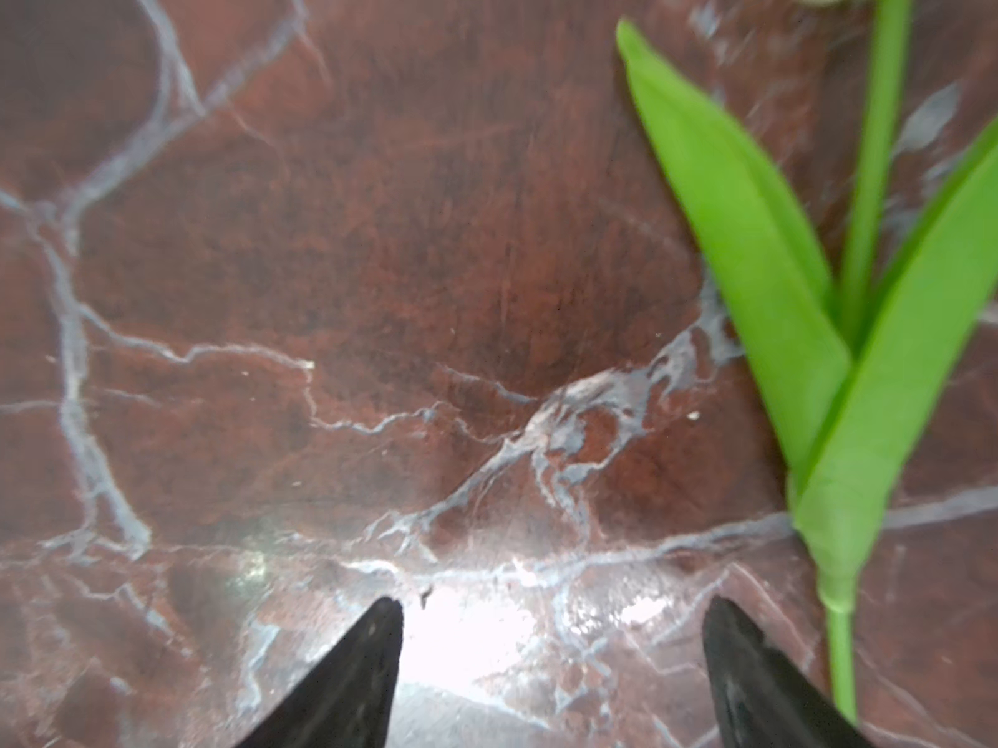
pre-approach end effector alignment for the loose flower located at (904, 388)	Right 71 millimeters; up 49 millimeters.
the loose flower located at (904, 388) offset from the fingertips along pointing direction	10 millimeters.
